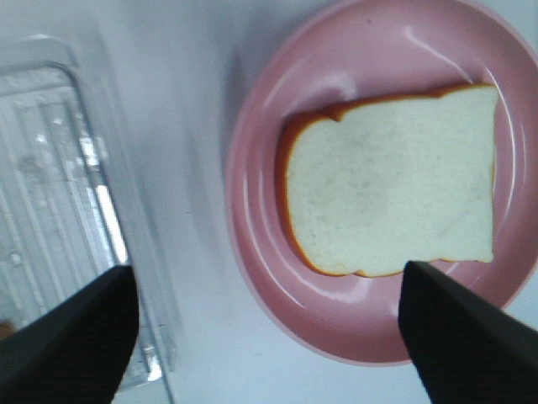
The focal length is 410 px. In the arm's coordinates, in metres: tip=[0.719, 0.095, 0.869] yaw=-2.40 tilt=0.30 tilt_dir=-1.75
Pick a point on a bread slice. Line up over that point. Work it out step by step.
Bread slice: pixel (385, 178)
Spot straight below the gripper: (212, 198)
Error right in the picture ≈ 0.093 m
Error up in the picture ≈ 0.014 m
Picture right, in the arm's axes = (cos(yaw), sin(yaw)) = (cos(-2.40), sin(-2.40)) = (-0.737, -0.675)
Picture up, in the arm's axes = (-sin(yaw), cos(yaw)) = (0.675, -0.737)
Move = error right × picture right + error up × picture up = 0.093 × (-0.737, -0.675) + 0.014 × (0.675, -0.737) = (-0.059, -0.073) m
Target = tip + move = (0.719, 0.095) + (-0.059, -0.073) = (0.660, 0.022) m
Distance to move = √((-0.059)² + (-0.073)²) = 0.094 m
Lined up already (within 0.02 m)? 0.094 ≥ 0.02, so no
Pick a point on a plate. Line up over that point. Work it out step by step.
Plate: pixel (366, 48)
Spot straight below the gripper: (212, 198)
Error right in the picture ≈ 0.085 m
Error up in the picture ≈ 0.086 m
Picture right, in the arm's axes = (cos(yaw), sin(yaw)) = (cos(-2.40), sin(-2.40)) = (-0.737, -0.675)
Picture up, in the arm's axes = (-sin(yaw), cos(yaw)) = (0.675, -0.737)
Move = error right × picture right + error up × picture up = 0.085 × (-0.737, -0.675) + 0.086 × (0.675, -0.737) = (-0.005, -0.121) m
Target = tip + move = (0.719, 0.095) + (-0.005, -0.121) = (0.714, -0.026) m
Distance to move = √((-0.005)² + (-0.121)²) = 0.121 m
Lined up already (within 0.02 m)? 0.121 ≥ 0.02, so no
